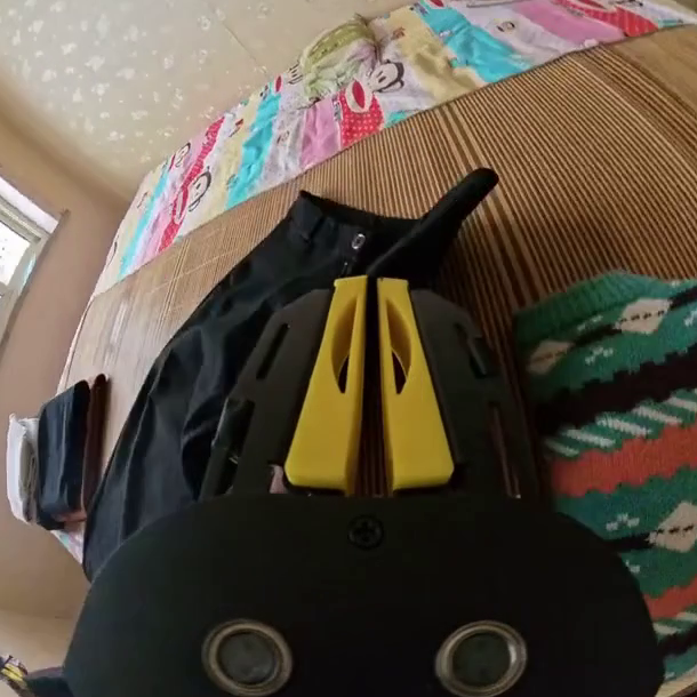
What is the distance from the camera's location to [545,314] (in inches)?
9.42

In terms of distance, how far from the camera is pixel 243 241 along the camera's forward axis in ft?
2.060

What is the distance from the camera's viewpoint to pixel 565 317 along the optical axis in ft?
0.735

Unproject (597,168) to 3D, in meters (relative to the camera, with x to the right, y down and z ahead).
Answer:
(0.320, -0.214, 0.283)

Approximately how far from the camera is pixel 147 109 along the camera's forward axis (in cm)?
107.1

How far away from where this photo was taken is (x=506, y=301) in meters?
0.316

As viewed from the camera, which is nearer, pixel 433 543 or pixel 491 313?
pixel 433 543

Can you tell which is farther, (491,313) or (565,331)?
(491,313)

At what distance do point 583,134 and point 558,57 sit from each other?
244 millimetres

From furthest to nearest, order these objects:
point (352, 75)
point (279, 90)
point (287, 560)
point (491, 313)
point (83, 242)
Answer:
point (83, 242) → point (279, 90) → point (352, 75) → point (491, 313) → point (287, 560)

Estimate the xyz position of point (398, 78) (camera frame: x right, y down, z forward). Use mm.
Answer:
(113, -625, 561)

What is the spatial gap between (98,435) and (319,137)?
93.9cm

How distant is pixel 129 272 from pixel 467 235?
1.146 meters

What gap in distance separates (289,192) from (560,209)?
0.525 metres

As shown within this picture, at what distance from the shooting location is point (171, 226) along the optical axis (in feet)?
2.970

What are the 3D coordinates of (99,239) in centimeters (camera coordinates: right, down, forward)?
(-156.6, -59.6, 155.8)

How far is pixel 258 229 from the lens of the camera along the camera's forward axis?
2.027 feet

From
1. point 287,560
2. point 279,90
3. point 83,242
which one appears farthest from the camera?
point 83,242

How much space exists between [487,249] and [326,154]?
1.494 feet

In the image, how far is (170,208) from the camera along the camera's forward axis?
981 mm

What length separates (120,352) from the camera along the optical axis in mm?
792

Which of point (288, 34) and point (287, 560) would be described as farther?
point (288, 34)

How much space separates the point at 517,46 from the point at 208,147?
1.145 metres
